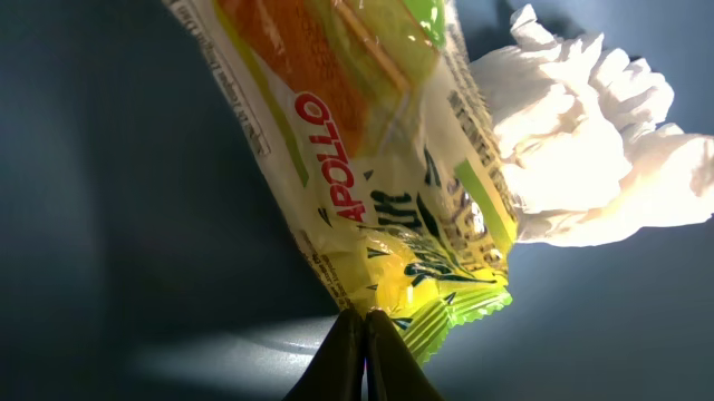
The 3D distance between point (514, 305) and the orange-yellow-green snack wrapper at (368, 145) comes to eighty-four millimetres.
The distance between the lens and point (514, 305) is one hundred twenty-two millimetres.
The distance between the lens and the orange-yellow-green snack wrapper at (368, 145) is seventy-three millimetres.
The camera is separated from point (431, 138) by seventy millimetres.
